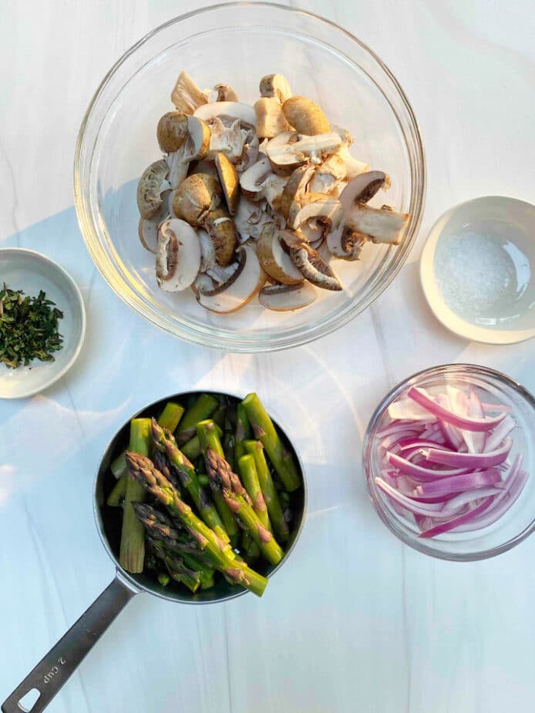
need width of the mushroom cap at pixel (176, 256) 2.4 cm
Tell me how wide the bundle of asparagus at pixel (205, 494) is. 10.7 cm
The pile of mushrooms at pixel (257, 199) width? 13.2 cm
How big is the asparagus spear at pixel (134, 496) along its longest side? 8.8 cm
wondering how long the sliced red onion at pixel (450, 414) is 5.4 cm
What is the true length of the sliced mushroom at pixel (300, 149), not its size in pixels? 3.9 cm
Work out how long the mushroom cap at pixel (176, 256) is. 4.0 cm
